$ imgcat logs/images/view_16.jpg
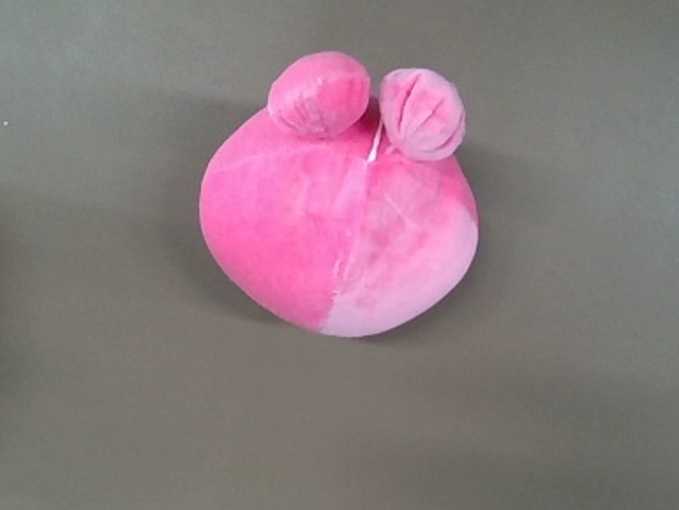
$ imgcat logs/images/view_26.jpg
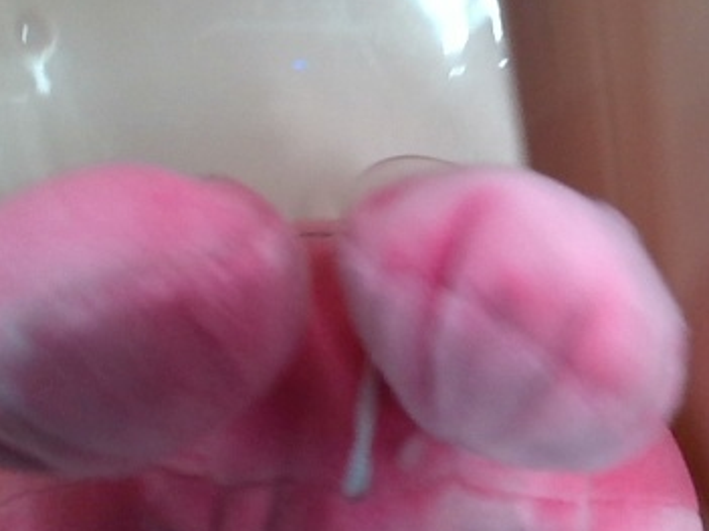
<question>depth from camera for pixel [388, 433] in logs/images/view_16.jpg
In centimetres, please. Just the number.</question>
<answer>55.8</answer>
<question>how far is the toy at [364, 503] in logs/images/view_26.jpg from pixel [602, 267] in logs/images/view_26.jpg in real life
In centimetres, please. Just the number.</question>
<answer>6.4</answer>
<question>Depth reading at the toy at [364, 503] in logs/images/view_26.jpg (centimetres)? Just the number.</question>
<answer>14.9</answer>
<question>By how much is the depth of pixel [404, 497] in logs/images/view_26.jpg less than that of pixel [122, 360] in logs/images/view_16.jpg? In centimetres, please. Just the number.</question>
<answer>39.9</answer>
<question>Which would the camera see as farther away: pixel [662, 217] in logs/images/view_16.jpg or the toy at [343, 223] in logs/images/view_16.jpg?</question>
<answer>pixel [662, 217] in logs/images/view_16.jpg</answer>
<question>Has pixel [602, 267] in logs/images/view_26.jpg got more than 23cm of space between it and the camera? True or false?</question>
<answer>False</answer>
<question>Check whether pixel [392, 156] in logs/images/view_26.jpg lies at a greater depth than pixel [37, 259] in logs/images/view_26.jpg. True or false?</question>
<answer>True</answer>
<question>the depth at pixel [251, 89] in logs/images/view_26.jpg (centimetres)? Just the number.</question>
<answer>22.9</answer>
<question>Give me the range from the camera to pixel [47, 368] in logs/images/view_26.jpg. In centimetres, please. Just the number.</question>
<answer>13.2</answer>
